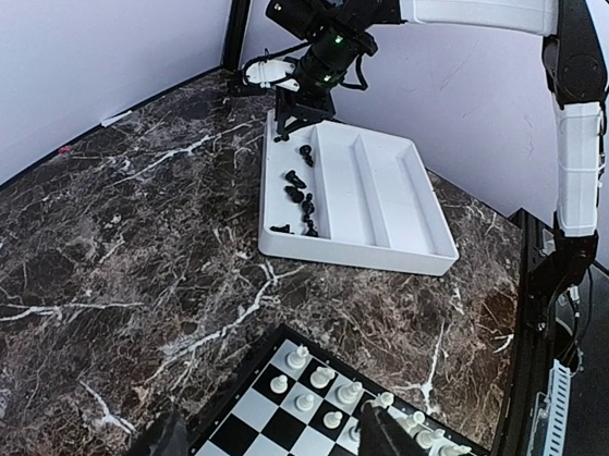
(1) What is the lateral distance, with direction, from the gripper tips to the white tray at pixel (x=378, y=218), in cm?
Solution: right 15.4 centimeters
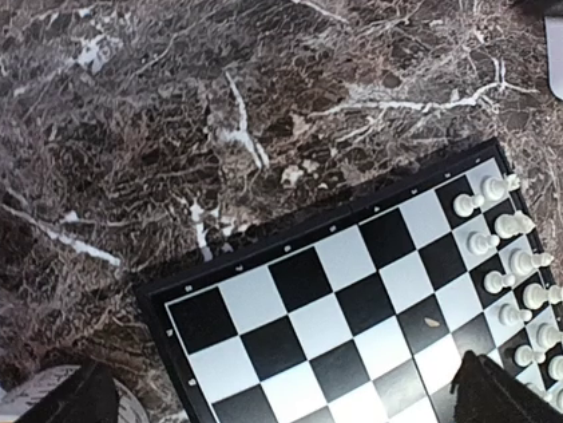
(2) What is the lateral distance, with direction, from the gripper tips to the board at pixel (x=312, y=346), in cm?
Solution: right 1.8 centimeters
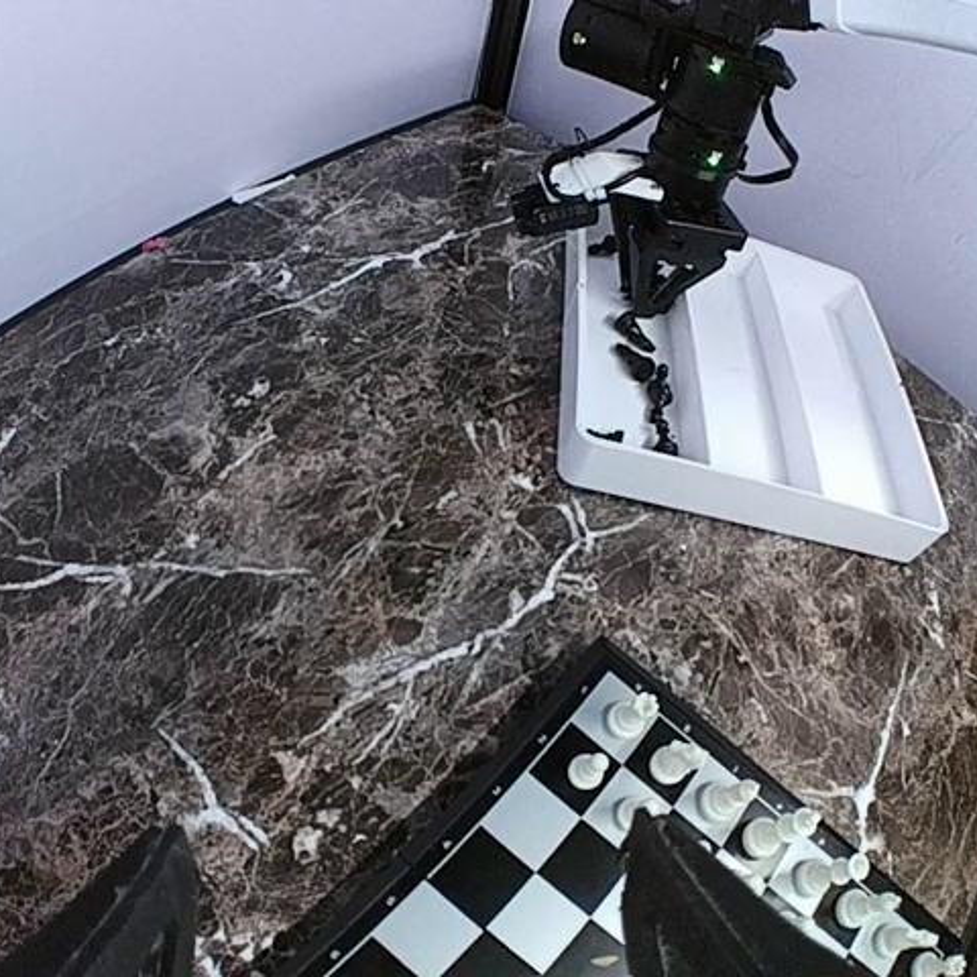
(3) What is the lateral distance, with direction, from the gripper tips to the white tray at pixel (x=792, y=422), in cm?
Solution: right 26.2 centimeters
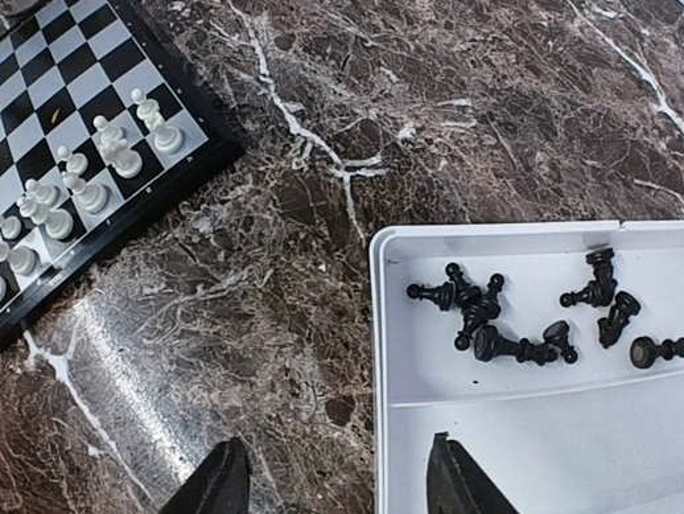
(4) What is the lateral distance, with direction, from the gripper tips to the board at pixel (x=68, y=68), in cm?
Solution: left 21.3 centimeters
